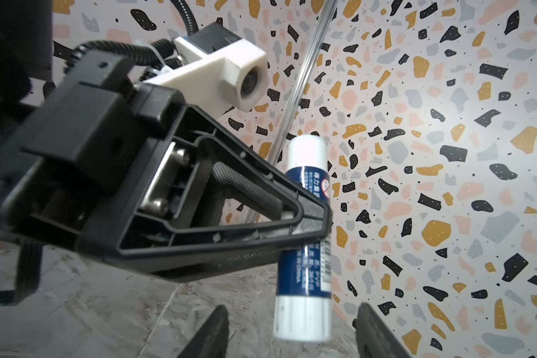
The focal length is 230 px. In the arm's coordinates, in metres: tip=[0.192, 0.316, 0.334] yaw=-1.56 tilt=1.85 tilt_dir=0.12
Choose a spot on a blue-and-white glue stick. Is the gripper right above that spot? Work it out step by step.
Blue-and-white glue stick: at (305, 265)
Where the gripper would land: (290, 315)
Gap right in the image ≈ -0.001 m
Gap up in the image ≈ 0.005 m
Image right, in the arm's axes = (cos(yaw), sin(yaw)) = (cos(-1.56), sin(-1.56)) = (0.011, -1.000)
Image up, in the arm's axes = (-sin(yaw), cos(yaw)) = (1.000, 0.011)
Move = gap right · image right + gap up · image up = -0.001 · (0.011, -1.000) + 0.005 · (1.000, 0.011) = (0.005, 0.001) m
Target = tip + move = (0.192, 0.316) + (0.005, 0.001) = (0.197, 0.317) m
Distance to move = √(0.005² + 0.001²) = 0.005 m
Lined up (within 0.02 m)? 0.005 < 0.02, so yes
